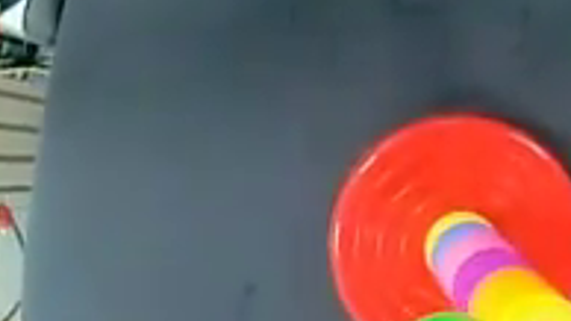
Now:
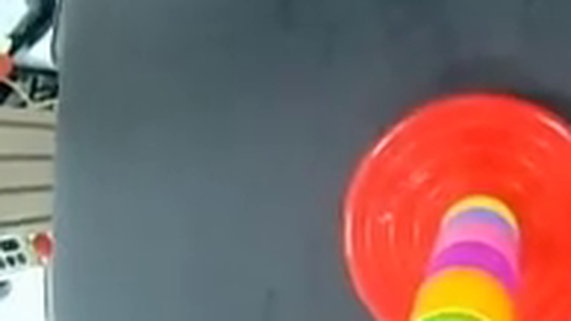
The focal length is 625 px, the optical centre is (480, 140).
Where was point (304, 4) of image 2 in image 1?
[312, 10]
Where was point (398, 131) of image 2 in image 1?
[391, 143]
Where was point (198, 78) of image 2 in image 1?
[198, 69]
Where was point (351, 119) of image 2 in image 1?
[347, 127]
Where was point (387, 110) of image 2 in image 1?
[382, 122]
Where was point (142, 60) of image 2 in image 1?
[143, 44]
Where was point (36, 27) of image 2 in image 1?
out of view
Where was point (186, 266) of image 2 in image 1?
[166, 254]
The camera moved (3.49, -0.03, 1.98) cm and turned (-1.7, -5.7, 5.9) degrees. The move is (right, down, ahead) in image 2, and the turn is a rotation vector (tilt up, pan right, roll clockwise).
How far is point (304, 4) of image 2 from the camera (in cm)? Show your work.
Same point in image 1: (312, 10)
Lens distortion: too large to triangulate
Estimated depth ≈ 39.9 cm
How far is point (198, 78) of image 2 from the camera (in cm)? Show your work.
Same point in image 1: (198, 69)
Lens distortion: too large to triangulate
Estimated depth ≈ 40.0 cm
